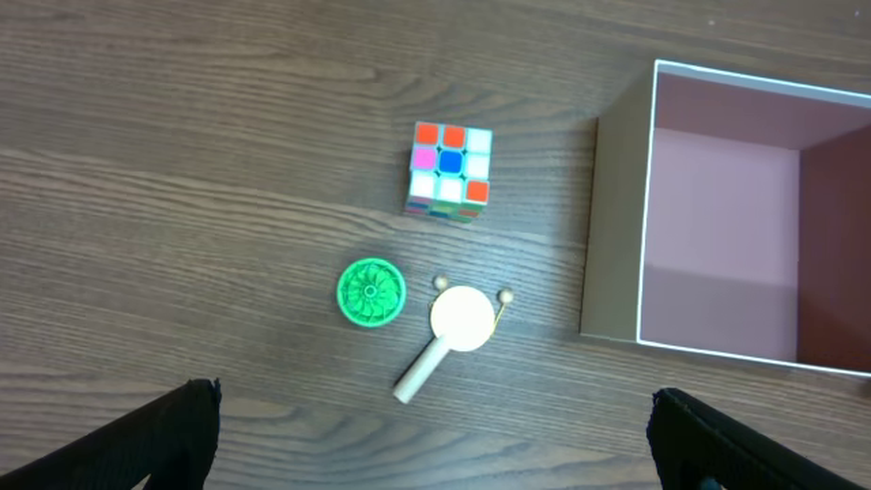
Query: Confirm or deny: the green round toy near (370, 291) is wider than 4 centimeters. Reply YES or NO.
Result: YES.
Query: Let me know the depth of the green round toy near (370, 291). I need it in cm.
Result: 33.1 centimeters.
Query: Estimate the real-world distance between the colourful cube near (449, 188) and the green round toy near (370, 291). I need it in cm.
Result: 9.7 centimeters.
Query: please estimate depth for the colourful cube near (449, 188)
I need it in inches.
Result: 12.2 inches.
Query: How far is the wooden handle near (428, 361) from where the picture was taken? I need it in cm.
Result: 33.5 centimeters.
